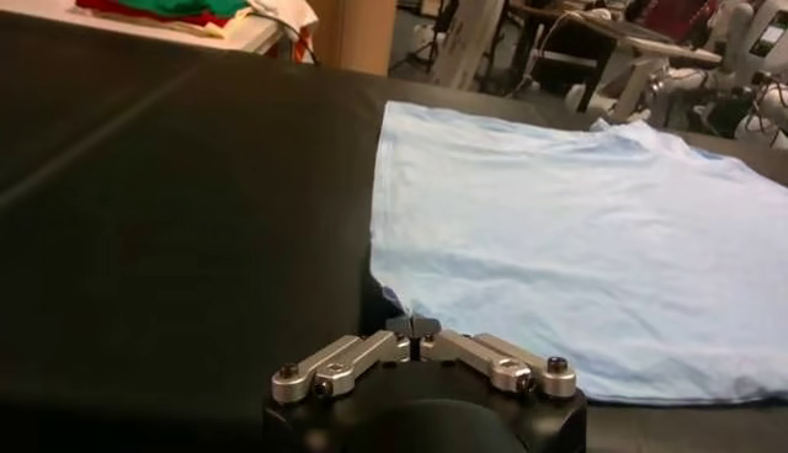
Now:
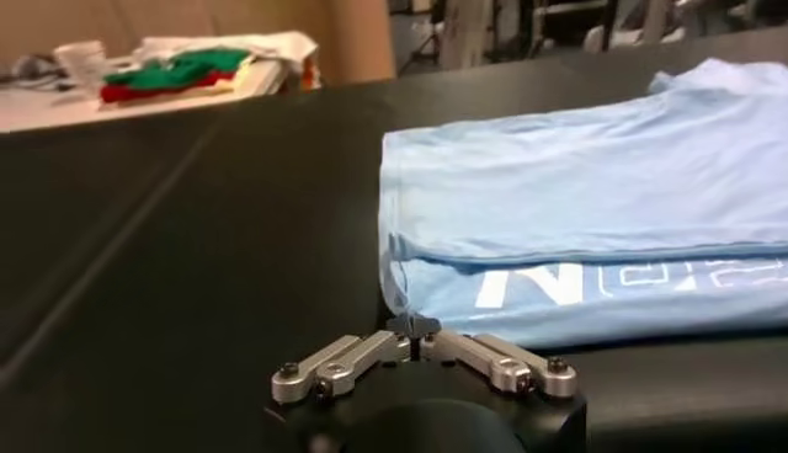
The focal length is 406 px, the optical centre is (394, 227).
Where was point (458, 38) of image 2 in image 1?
[455, 54]
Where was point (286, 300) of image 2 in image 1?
[227, 260]
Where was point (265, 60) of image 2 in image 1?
[262, 18]
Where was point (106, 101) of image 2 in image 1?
[80, 4]
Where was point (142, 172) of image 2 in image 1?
[105, 92]
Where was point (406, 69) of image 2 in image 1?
[398, 68]
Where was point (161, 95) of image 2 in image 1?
[144, 18]
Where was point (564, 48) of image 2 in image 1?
[547, 94]
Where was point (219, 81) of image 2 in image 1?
[210, 24]
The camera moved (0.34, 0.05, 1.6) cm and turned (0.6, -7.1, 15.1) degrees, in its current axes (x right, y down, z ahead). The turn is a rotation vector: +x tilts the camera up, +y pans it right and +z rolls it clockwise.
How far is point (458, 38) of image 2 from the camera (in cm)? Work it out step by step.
Same point in image 1: (455, 54)
Lens distortion: small
Corrected for the turn = (455, 54) rotated by (-0.6, 7.1, -15.1) degrees = (459, 39)
Shift in x = 459 - 458 = 1 px, too small to triangulate
Estimated depth ≈ 262.8 cm
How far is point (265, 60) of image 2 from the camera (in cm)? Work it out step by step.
Same point in image 1: (262, 18)
Lens distortion: small
Corrected for the turn = (262, 18) rotated by (-0.6, 7.1, -15.1) degrees = (269, 65)
Shift in y = 65 - 60 = 5 px, too small to triangulate
Estimated depth ≈ 87.7 cm
